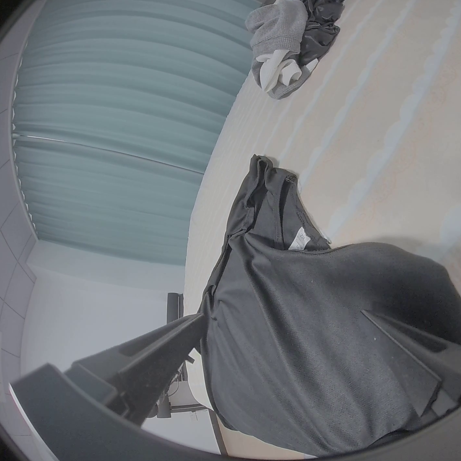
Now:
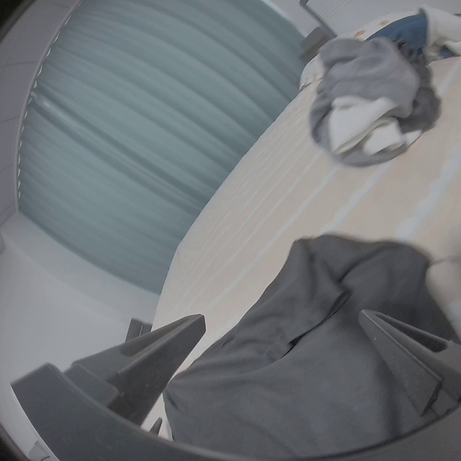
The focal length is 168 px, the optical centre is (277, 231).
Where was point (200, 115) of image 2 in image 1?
[179, 92]
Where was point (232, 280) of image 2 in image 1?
[226, 204]
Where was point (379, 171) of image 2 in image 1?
[294, 95]
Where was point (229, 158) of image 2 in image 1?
[217, 122]
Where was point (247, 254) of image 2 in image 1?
[233, 182]
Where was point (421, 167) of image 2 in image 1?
[314, 83]
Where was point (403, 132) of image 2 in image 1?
[302, 64]
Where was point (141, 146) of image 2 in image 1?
[135, 136]
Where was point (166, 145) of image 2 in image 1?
[157, 128]
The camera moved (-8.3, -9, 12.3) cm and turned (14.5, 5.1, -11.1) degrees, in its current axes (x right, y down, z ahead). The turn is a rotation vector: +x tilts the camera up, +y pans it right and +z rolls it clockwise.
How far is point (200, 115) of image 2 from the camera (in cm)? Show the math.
Match in image 1: (179, 92)
Lens distortion: too large to triangulate
Estimated depth ≈ 105.6 cm
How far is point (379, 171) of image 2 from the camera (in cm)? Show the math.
Match in image 1: (294, 95)
Lens distortion: too large to triangulate
Estimated depth ≈ 18.6 cm
